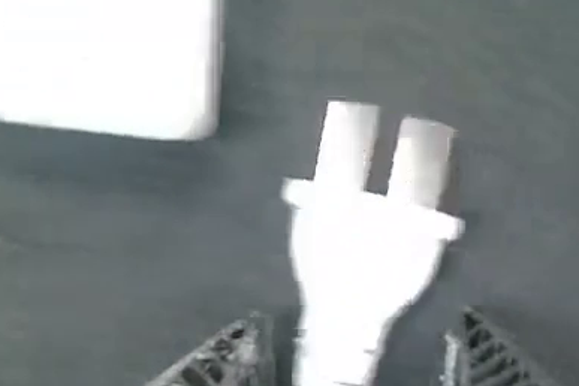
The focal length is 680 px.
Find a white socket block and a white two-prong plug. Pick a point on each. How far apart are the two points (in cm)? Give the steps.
White socket block: pixel (42, 24), depth ≈ 10.6 cm
White two-prong plug: pixel (362, 259), depth ≈ 12.7 cm
Offset in the image plane ≈ 6.3 cm
Depth offset = 12.7 − 10.6 = 2.1 cm
Distance = √(offset in the image plane² + depth offset²) = √(6.3² + 2.1²) = 6.6 cm
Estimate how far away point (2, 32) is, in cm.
10.5
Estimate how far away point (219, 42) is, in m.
0.125
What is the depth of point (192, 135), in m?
0.115
